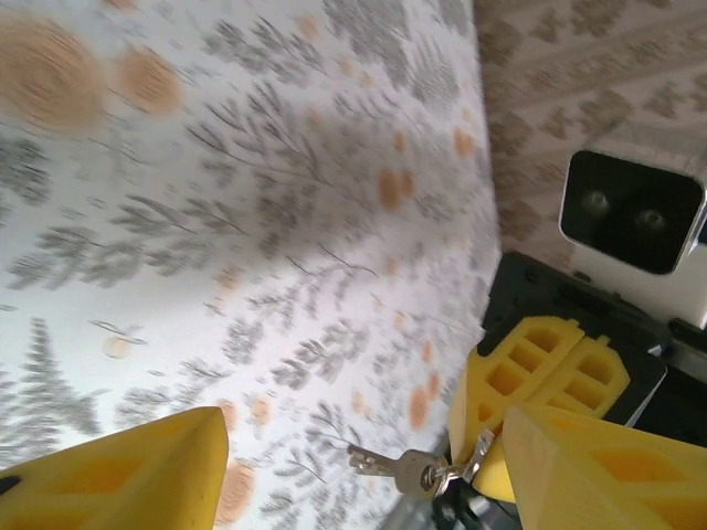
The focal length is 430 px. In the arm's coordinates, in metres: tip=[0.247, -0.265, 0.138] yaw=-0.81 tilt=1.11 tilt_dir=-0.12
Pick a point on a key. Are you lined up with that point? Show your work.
Key: at (415, 474)
Going straight down, the gripper lands at: (87, 387)
Offset right in the picture ~ 0.047 m
Offset up in the picture ~ -0.025 m
Picture right, in the arm's axes = (cos(yaw), sin(yaw)) = (cos(-0.81), sin(-0.81)) = (0.689, -0.724)
Picture up, in the arm's axes = (-sin(yaw), cos(yaw)) = (0.724, 0.689)
Move = offset right * picture right + offset up * picture up = 0.047 * (0.689, -0.724) + (-0.025) * (0.724, 0.689) = (0.014, -0.051) m
New position = tip + move = (0.247, -0.265) + (0.014, -0.051) = (0.261, -0.316) m
Length of the move = sqrt(0.014**2 + (-0.051)**2) = 0.053 m
Lined up (within 0.02 m)? 0.053 >= 0.02, so no
